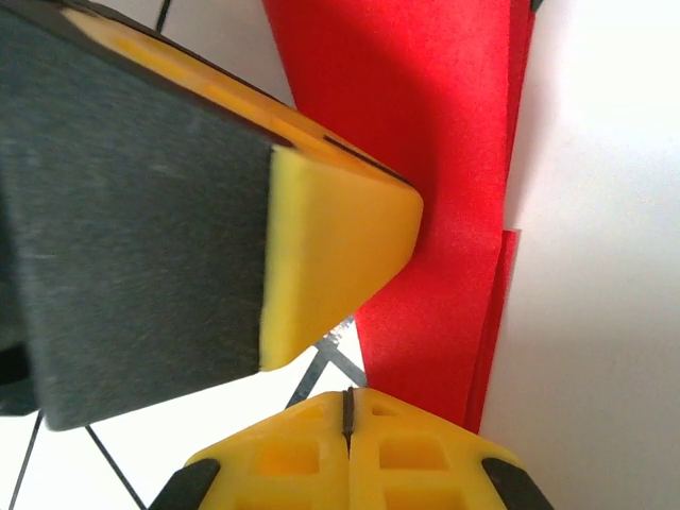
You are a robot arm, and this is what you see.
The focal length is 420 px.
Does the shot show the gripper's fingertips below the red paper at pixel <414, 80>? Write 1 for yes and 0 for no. 1
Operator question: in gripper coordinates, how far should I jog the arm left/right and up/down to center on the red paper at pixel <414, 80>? 1.3 centimetres right, then 6.7 centimetres up
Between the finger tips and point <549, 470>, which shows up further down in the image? point <549, 470>
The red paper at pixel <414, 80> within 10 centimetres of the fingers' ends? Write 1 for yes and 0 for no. 1
